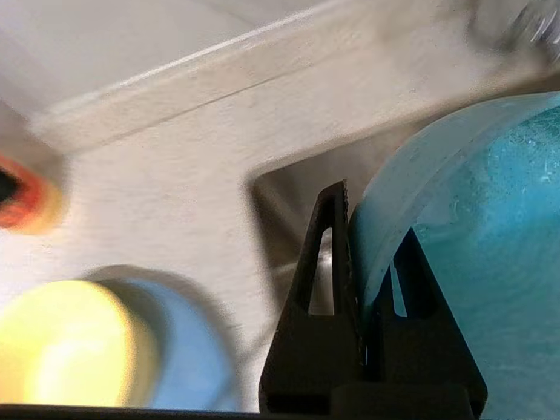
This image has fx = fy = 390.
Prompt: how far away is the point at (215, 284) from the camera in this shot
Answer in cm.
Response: 31.2cm from the camera.

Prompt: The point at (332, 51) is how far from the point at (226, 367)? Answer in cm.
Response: Roughly 29.4cm.

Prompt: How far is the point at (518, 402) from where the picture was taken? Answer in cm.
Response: Estimated at 12.5cm.

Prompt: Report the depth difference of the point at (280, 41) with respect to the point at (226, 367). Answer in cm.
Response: 9.5cm.

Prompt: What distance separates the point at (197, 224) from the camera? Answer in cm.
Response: That's 34.3cm.

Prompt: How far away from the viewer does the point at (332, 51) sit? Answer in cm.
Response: It's about 37.5cm away.

